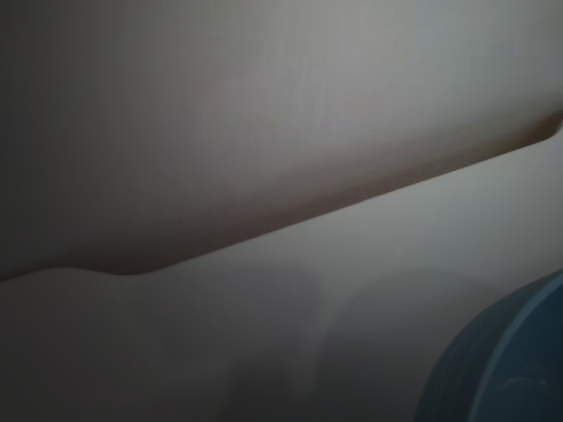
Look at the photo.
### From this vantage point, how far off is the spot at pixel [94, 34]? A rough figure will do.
Approx. 21 centimetres

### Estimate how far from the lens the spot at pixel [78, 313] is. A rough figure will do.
Approx. 30 centimetres

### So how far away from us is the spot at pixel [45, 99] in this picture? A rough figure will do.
Approx. 23 centimetres

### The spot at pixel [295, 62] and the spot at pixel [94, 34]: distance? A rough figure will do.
Approx. 10 centimetres

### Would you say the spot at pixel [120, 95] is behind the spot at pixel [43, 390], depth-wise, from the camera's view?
No

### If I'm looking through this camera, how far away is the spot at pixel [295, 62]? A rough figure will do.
Approx. 27 centimetres

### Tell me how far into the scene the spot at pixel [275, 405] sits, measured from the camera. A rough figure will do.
Approx. 28 centimetres

